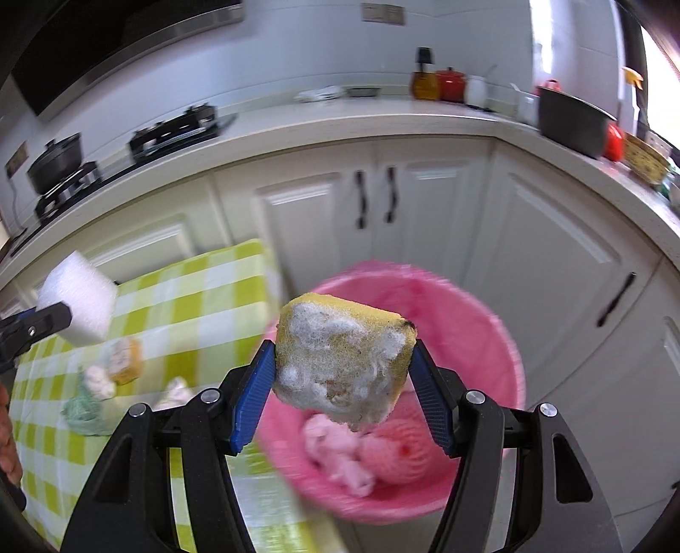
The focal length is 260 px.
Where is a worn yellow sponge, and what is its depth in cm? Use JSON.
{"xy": [343, 356], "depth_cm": 10.5}
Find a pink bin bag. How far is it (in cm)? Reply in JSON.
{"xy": [463, 337], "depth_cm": 26.1}
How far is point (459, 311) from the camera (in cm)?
25.1
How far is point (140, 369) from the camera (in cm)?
27.1
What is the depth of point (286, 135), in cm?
34.9
